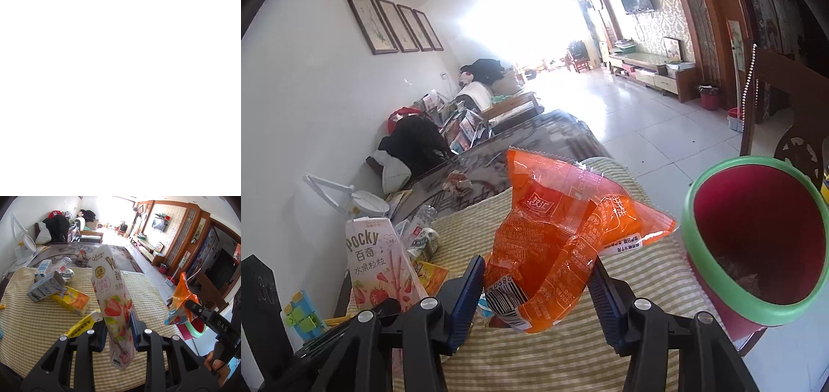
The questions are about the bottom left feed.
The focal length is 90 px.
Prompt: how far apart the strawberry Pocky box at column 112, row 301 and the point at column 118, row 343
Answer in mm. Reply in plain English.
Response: Going straight from the strawberry Pocky box at column 112, row 301 to the point at column 118, row 343 covers 49 millimetres.

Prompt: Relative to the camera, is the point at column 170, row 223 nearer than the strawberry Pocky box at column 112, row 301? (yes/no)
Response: no

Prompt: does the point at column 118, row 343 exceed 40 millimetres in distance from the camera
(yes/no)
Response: yes

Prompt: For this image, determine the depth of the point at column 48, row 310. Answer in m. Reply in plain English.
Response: The point at column 48, row 310 is at a depth of 0.222 metres.

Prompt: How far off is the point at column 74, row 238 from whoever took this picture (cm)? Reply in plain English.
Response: In this image, the depth of the point at column 74, row 238 is roughly 132.5 centimetres.

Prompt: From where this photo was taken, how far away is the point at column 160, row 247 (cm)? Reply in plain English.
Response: The point at column 160, row 247 is at a depth of 264.6 centimetres.

